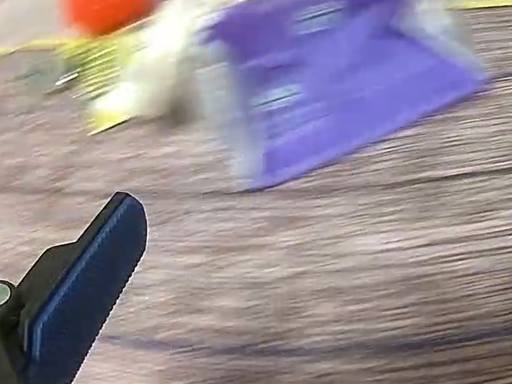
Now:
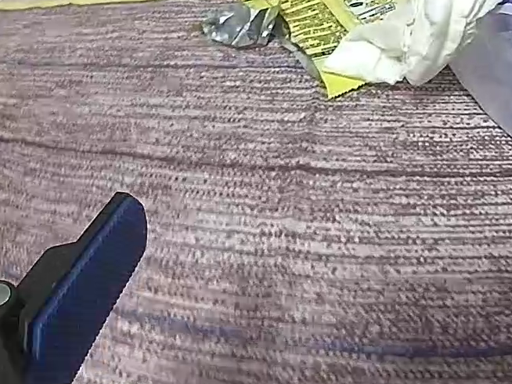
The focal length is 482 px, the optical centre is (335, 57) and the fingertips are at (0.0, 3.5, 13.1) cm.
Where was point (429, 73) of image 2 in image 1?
[159, 107]
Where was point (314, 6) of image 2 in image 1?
[109, 52]
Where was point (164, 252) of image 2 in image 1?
out of view
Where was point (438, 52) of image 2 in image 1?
[160, 88]
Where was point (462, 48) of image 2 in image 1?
[183, 83]
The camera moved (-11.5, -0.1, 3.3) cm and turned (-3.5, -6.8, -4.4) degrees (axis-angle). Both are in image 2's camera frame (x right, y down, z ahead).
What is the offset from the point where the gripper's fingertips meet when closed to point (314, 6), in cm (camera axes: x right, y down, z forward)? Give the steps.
In image 1: (109, 52)
Lens distortion: too large to triangulate
Depth ≈ 31.7 cm
Right of the camera = (x − centre x) × depth ÷ focal length = (314 − 335) × 31.7 ÷ 482 = -1.4 cm
Down from the camera = (y − centre y) × depth ÷ focal length = (6 − 57) × 31.7 ÷ 482 = -3.4 cm
From the fingertips = (right, down, depth) − fingertips = (-1.4, -3.4, 31.7) − (0.0, 3.5, 13.1) = (-1.4, -6.9, 18.6) cm
If I closed now, would that point be between the fingertips? no
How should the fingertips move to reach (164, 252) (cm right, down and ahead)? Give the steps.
In image 1: out of view, so can't triangulate
Depth ≈ 18.7 cm
Right of the camera ≈ -7.5 cm
Down from the camera ≈ 8.5 cm
From the fingertips = (right, down, depth) − fingertips = (-7.5, 8.5, 18.7) − (0.0, 3.5, 13.1) = (-7.5, 5.0, 5.6) cm
If I closed now, would that point be between the fingertips? no
